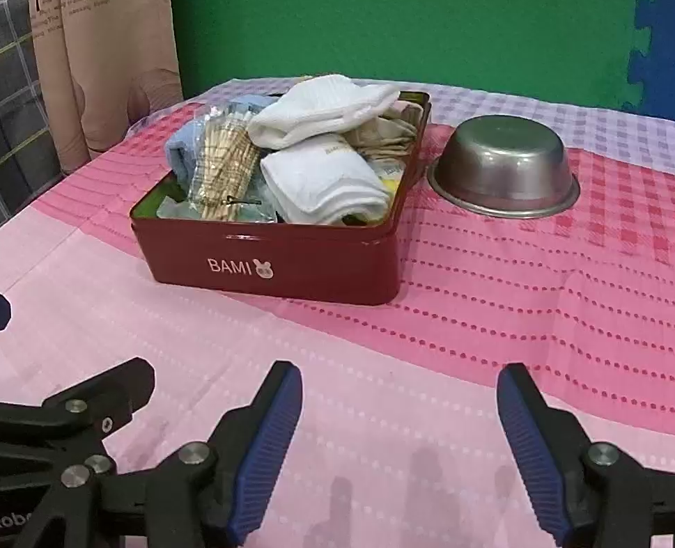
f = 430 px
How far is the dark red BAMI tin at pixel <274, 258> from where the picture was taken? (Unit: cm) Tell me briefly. The dark red BAMI tin at pixel <274, 258> appears at a camera distance of 23.0 cm.
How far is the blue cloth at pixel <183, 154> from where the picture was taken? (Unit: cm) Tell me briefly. The blue cloth at pixel <183, 154> appears at a camera distance of 28.3 cm.
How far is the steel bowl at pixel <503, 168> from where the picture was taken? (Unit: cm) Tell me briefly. The steel bowl at pixel <503, 168> appears at a camera distance of 28.2 cm.
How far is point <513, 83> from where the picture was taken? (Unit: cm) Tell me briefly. Point <513, 83> appears at a camera distance of 47.7 cm.
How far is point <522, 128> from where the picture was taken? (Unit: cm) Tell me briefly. Point <522, 128> appears at a camera distance of 30.7 cm.
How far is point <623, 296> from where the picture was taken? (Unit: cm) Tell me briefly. Point <623, 296> appears at a camera distance of 21.0 cm.
